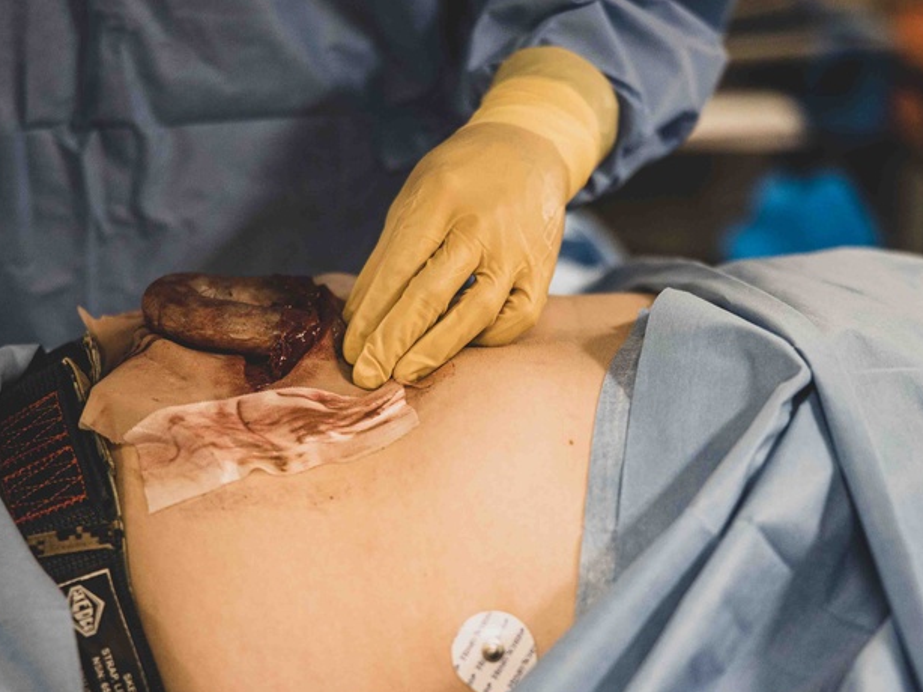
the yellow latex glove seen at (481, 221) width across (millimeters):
96
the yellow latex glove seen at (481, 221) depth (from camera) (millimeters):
792
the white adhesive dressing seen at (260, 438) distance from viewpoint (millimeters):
710
